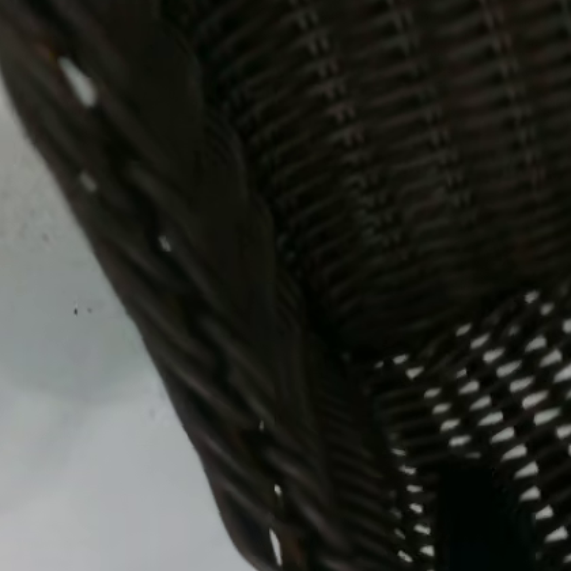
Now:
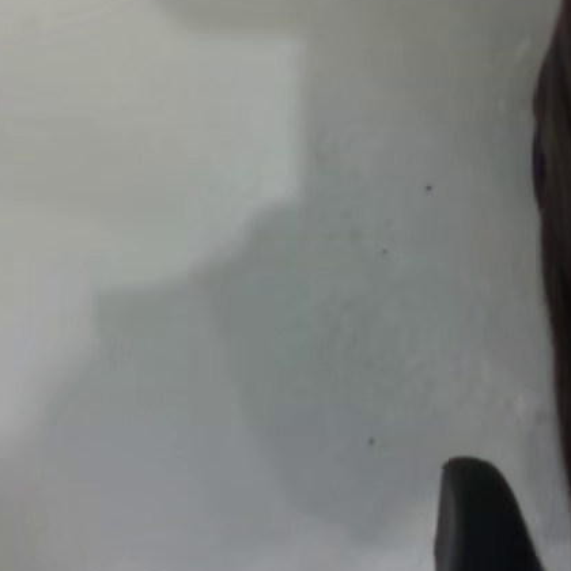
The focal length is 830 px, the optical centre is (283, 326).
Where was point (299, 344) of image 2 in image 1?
out of view
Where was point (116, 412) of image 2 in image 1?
out of view
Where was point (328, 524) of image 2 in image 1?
[68, 399]
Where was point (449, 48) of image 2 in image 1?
out of view
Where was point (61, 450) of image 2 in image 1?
out of view
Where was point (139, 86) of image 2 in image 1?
out of view
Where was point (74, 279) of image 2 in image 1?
out of view
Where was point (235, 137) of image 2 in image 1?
out of view
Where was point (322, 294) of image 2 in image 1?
out of view
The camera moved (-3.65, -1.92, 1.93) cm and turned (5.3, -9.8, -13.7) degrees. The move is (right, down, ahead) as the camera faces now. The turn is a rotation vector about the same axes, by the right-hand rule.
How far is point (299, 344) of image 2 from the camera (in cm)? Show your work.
In image 1: out of view, so can't triangulate
Depth by eye ≈ 20.0 cm
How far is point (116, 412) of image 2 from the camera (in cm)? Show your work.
In image 1: out of view, so can't triangulate
Depth by eye ≈ 20.4 cm
